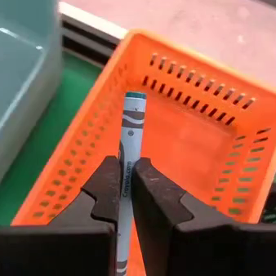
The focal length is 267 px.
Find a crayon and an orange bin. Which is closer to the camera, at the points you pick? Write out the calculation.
Crayon: at (131, 137), depth ≈ 10.0 cm
Orange bin: at (214, 146), depth ≈ 20.3 cm
Depths: 10.0 < 20.3
Answer: crayon
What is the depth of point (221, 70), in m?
0.163
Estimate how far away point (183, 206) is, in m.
0.067
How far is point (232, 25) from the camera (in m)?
0.987
